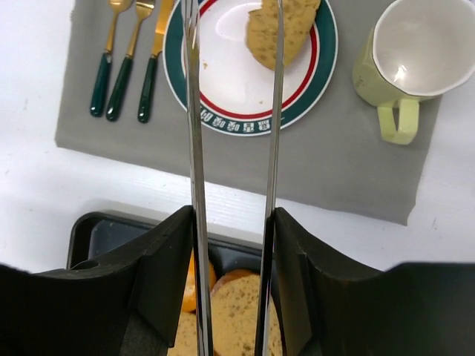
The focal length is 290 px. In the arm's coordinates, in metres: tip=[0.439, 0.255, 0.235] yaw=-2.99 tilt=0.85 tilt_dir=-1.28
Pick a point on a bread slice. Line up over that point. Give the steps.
Bread slice: pixel (234, 296)
Going straight down, the gripper lands at: (266, 185)
Gap right in the picture ≈ -0.035 m
Gap up in the picture ≈ -0.128 m
Picture right, in the arm's axes = (cos(yaw), sin(yaw)) = (cos(-2.99), sin(-2.99)) = (-0.989, -0.151)
Picture up, in the arm's axes = (-sin(yaw), cos(yaw)) = (0.151, -0.989)
Move = gap right × picture right + gap up × picture up = -0.035 × (-0.989, -0.151) + (-0.128) × (0.151, -0.989) = (0.015, 0.132) m
New position = tip + move = (0.439, 0.255) + (0.015, 0.132) = (0.454, 0.387) m
Length of the move = √(0.015² + 0.132²) = 0.133 m
Lined up before the move (within 0.02 m)? 0.133 ≥ 0.02, so no
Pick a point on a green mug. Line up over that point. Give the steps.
Green mug: pixel (416, 55)
Going straight down, the gripper lands at: (266, 185)
Gap right in the picture ≈ 0.149 m
Gap up in the picture ≈ 0.131 m
Picture right, in the arm's axes = (cos(yaw), sin(yaw)) = (cos(-2.99), sin(-2.99)) = (-0.989, -0.151)
Picture up, in the arm's axes = (-sin(yaw), cos(yaw)) = (0.151, -0.989)
Move = gap right × picture right + gap up × picture up = 0.149 × (-0.989, -0.151) + 0.131 × (0.151, -0.989) = (-0.128, -0.152) m
New position = tip + move = (0.439, 0.255) + (-0.128, -0.152) = (0.311, 0.103) m
Length of the move = √((-0.128)² + (-0.152)²) = 0.199 m
Lined up before the move (within 0.02 m)? 0.199 ≥ 0.02, so no
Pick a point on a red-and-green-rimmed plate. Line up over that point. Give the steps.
Red-and-green-rimmed plate: pixel (236, 85)
Going straight down, the gripper lands at: (266, 185)
Gap right in the picture ≈ -0.036 m
Gap up in the picture ≈ 0.121 m
Picture right, in the arm's axes = (cos(yaw), sin(yaw)) = (cos(-2.99), sin(-2.99)) = (-0.989, -0.151)
Picture up, in the arm's axes = (-sin(yaw), cos(yaw)) = (0.151, -0.989)
Move = gap right × picture right + gap up × picture up = -0.036 × (-0.989, -0.151) + 0.121 × (0.151, -0.989) = (0.054, -0.114) m
New position = tip + move = (0.439, 0.255) + (0.054, -0.114) = (0.493, 0.141) m
Length of the move = √(0.054² + (-0.114)²) = 0.126 m
Lined up before the move (within 0.02 m)? 0.126 ≥ 0.02, so no
